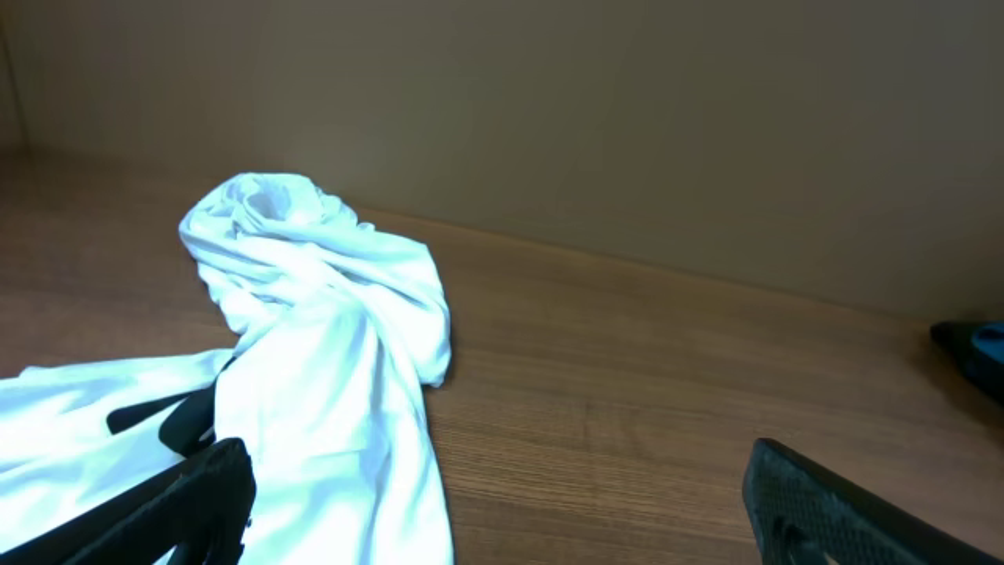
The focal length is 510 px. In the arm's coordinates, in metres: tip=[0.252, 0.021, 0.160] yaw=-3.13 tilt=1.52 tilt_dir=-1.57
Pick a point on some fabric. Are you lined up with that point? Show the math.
Fabric: at (339, 344)
Spot straight below the gripper: below the picture
Offset right in the picture ≈ -0.075 m
Offset up in the picture ≈ 0.184 m
Picture right, in the arm's axes = (cos(yaw), sin(yaw)) = (cos(-3.13), sin(-3.13)) = (-1.000, -0.012)
Picture up, in the arm's axes = (-sin(yaw), cos(yaw)) = (0.012, -1.000)
Move = offset right × picture right + offset up × picture up = -0.075 × (-1.000, -0.012) + 0.184 × (0.012, -1.000) = (0.077, -0.183) m
Target = tip + move = (0.252, 0.021) + (0.077, -0.183) = (0.329, -0.162) m
Length of the move = √(0.077² + (-0.183)²) = 0.199 m
Lined up (within 0.02 m)? 0.199 ≥ 0.02, so no
